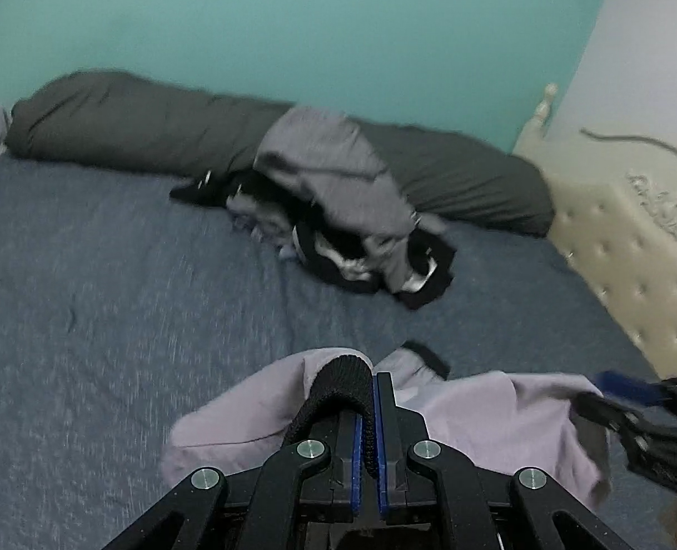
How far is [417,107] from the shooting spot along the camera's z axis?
111.3 centimetres

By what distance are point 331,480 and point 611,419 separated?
224 mm

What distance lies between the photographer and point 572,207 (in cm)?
96.7

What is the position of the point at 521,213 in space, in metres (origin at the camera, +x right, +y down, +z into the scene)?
(0.600, -0.208, 1.001)

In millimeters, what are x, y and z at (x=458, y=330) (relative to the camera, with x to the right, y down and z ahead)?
(235, 109, 635)

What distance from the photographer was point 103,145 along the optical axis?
678 mm

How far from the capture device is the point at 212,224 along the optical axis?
26.88 inches

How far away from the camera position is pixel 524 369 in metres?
0.58

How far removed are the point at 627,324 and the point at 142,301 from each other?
1.20m

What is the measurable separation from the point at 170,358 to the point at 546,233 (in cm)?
120.1

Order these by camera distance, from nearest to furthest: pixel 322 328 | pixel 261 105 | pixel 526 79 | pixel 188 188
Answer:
pixel 322 328, pixel 188 188, pixel 261 105, pixel 526 79

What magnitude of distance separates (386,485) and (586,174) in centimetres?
124.8

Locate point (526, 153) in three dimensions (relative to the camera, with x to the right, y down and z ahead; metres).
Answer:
(0.766, -0.515, 1.197)

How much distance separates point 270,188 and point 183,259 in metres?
0.22

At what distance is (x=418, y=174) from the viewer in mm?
919

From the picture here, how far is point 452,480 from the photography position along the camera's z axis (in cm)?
6.2

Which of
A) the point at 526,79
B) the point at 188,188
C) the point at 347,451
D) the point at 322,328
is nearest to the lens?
the point at 347,451

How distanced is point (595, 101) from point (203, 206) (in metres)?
1.37

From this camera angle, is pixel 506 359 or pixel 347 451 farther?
pixel 506 359

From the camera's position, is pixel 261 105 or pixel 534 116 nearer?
pixel 261 105

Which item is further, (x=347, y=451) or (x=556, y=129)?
(x=556, y=129)

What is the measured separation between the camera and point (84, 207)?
0.59 meters

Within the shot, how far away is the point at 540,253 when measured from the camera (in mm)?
991
